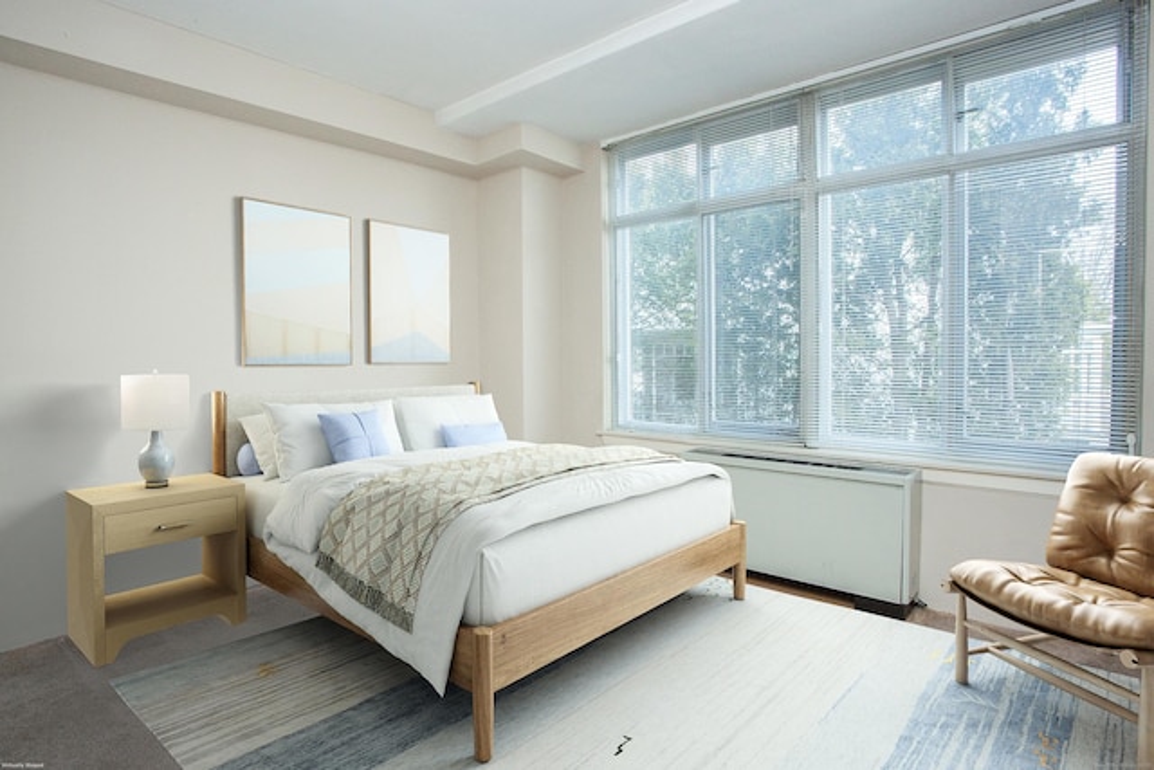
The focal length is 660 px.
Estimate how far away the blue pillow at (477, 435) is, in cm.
378.7
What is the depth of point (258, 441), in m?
3.424
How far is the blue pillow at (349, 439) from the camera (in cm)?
330.5
